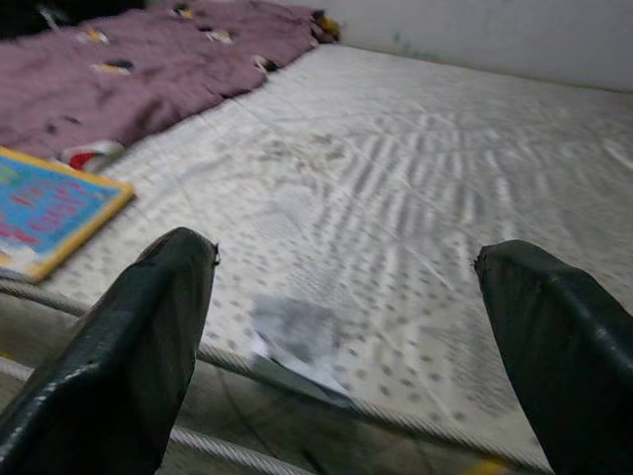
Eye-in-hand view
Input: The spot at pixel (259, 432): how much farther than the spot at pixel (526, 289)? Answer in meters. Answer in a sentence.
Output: The spot at pixel (259, 432) is farther from the camera than the spot at pixel (526, 289) by 0.215 m.
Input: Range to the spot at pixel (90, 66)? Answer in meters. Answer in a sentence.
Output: From where the picture was taken, the spot at pixel (90, 66) is about 0.830 m away.
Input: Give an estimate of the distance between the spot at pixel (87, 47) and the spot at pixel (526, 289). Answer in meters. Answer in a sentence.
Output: The segment joining the spot at pixel (87, 47) and the spot at pixel (526, 289) has a length of 1.138 m.
